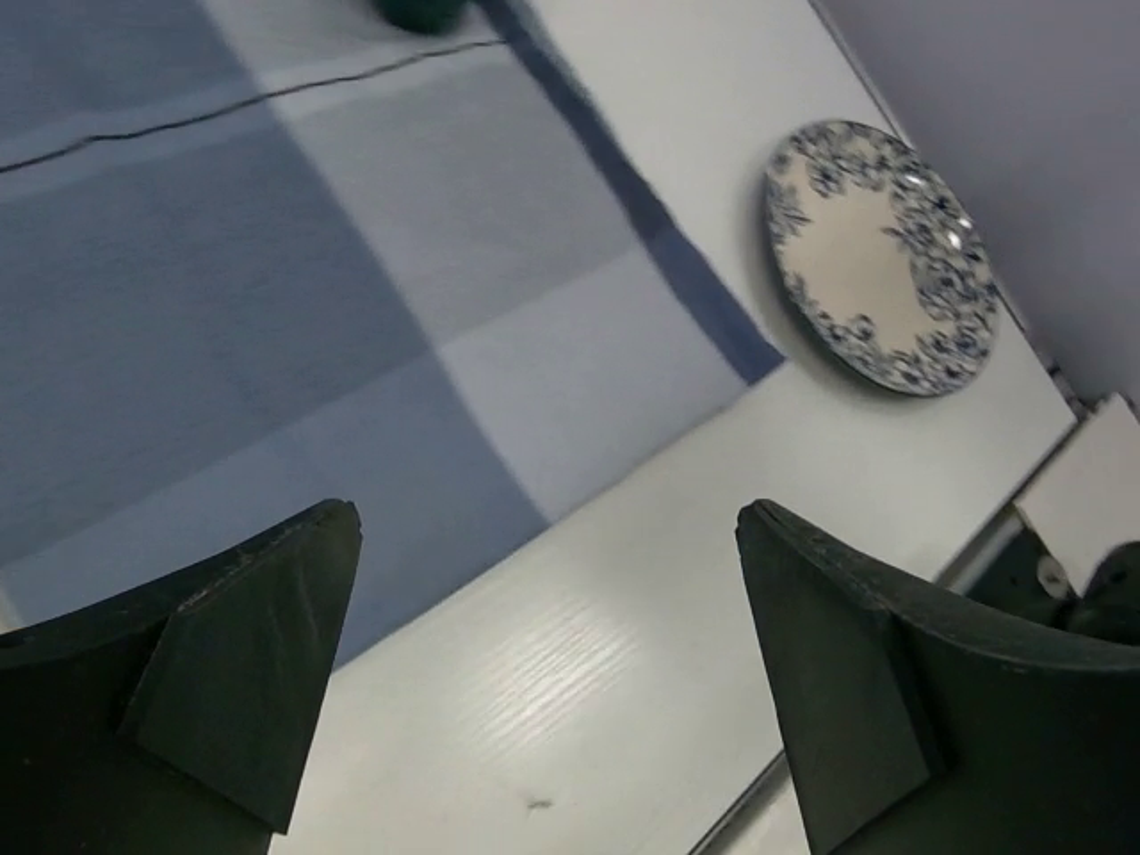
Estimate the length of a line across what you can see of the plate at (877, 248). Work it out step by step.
Physical size ≈ 21.6 cm
Edges: (787, 138), (972, 378)
Apparent size = √((972 - 787)² + (378 - 138)²) = 303 px
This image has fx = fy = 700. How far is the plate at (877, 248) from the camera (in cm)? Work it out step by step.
Depth = focal length × physical size / apparent size = 700 × 21.6 / 303 = 49.9 cm
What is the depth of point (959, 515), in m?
0.486
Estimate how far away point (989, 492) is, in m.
0.504
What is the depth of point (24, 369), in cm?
28.4
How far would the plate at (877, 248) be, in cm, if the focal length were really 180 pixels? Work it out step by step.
Depth = focal length × physical size / apparent size = 180 × 21.6 / 303 = 12.8 cm
